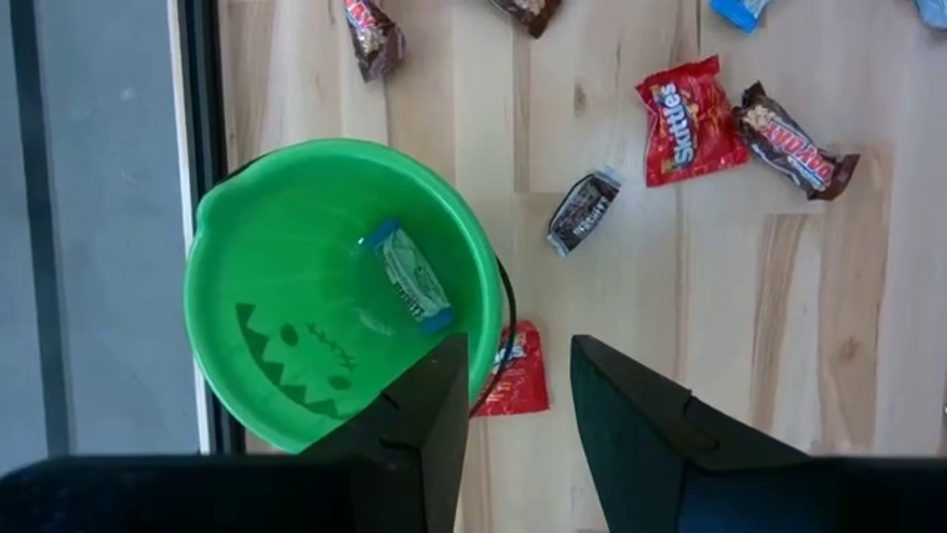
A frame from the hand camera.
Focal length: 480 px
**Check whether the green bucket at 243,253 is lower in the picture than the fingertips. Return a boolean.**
False.

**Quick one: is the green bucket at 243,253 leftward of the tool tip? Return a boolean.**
true

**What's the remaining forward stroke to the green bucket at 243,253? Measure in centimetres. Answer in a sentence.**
Projected onto the approach axis, the distance from the fingertips to the green bucket at 243,253 comes to 16.5 cm.

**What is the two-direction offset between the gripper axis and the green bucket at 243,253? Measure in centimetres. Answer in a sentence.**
Aligning the claw with the green bucket at 243,253 in the tool frame takes 14.6 cm left and 2.9 cm down.

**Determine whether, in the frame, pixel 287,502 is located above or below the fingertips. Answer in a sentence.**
Pixel 287,502 appears below the fingertips in the frame.

